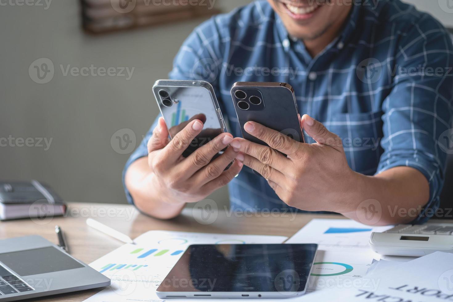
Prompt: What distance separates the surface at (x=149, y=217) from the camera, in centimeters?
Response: 121.3cm

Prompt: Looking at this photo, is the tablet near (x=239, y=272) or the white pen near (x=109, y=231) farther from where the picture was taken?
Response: the white pen

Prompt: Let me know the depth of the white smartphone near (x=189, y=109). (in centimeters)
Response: 98.4cm

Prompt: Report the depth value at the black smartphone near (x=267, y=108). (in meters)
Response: 0.918m

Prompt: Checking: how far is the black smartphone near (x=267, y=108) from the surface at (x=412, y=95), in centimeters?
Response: 41.8cm

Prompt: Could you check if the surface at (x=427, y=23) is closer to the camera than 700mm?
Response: no

